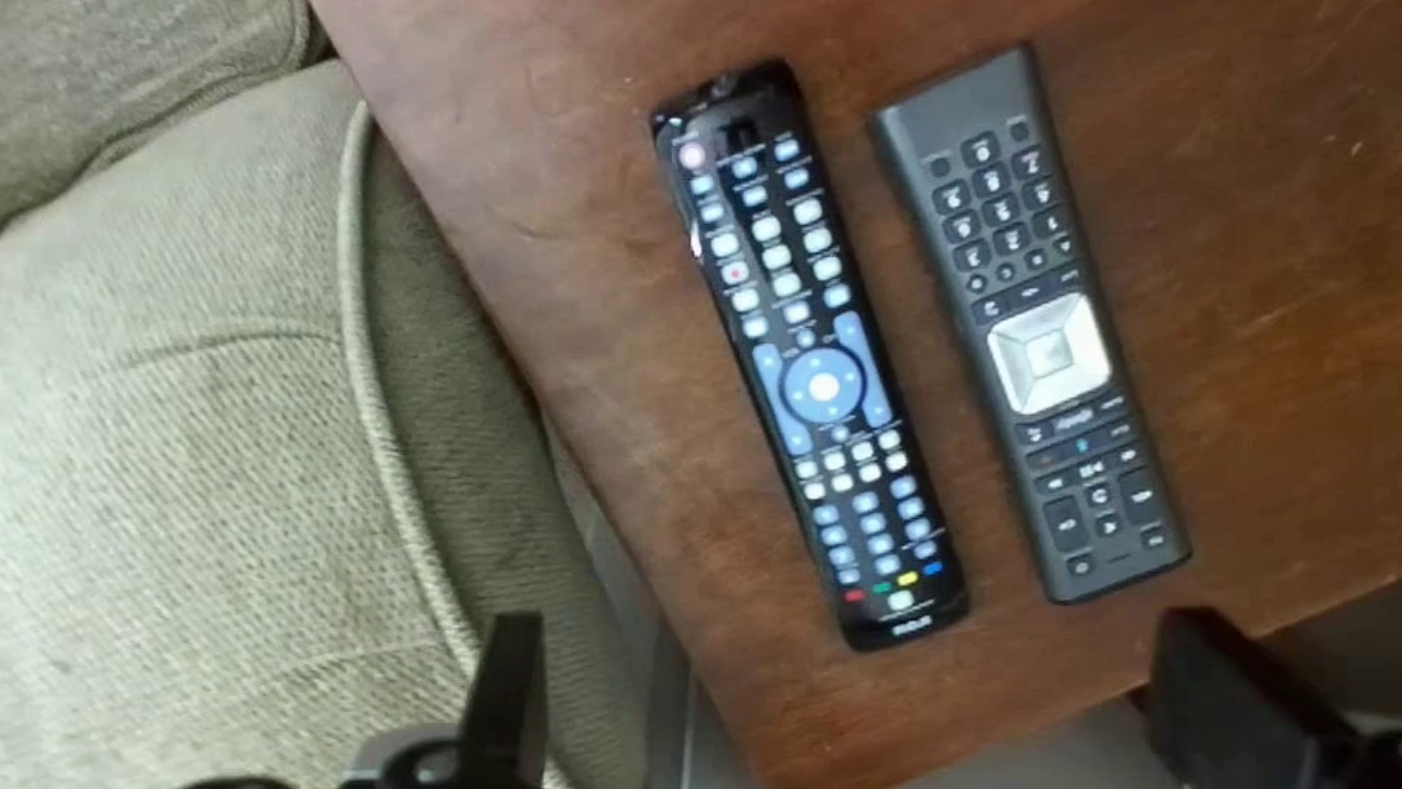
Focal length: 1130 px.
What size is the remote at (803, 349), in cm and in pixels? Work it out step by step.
Actual size ~ 20.8 cm
Opposite edges: (713, 80), (901, 639)
Size in pixels = sqrt((901 - 713)**2 + (639 - 80)**2) = 590 px
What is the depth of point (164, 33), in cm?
50.7
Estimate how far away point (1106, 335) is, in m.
0.377
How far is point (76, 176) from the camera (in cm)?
53.6
